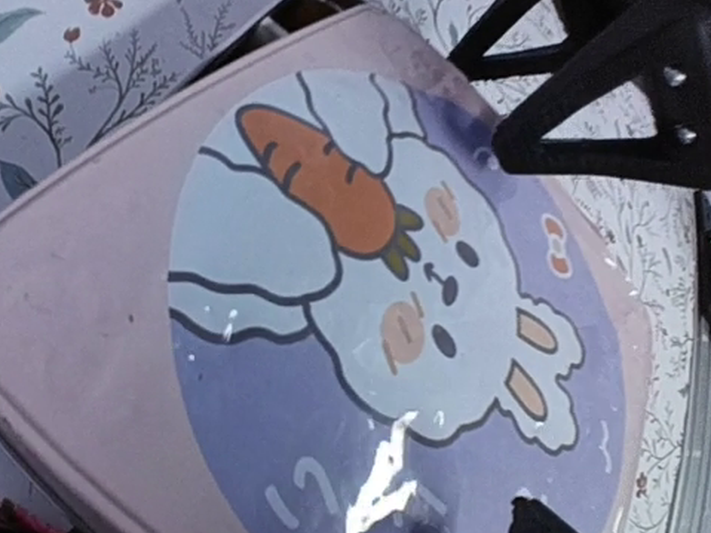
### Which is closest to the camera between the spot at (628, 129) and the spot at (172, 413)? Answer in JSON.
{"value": "spot at (172, 413)"}

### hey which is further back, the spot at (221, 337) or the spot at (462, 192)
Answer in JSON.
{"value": "spot at (462, 192)"}

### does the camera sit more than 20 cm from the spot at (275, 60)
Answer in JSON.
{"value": false}

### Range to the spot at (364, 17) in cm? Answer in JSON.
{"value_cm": 15.8}

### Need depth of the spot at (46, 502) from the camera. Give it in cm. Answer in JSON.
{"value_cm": 11.8}

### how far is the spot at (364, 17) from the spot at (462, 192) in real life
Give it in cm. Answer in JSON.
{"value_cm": 6.9}

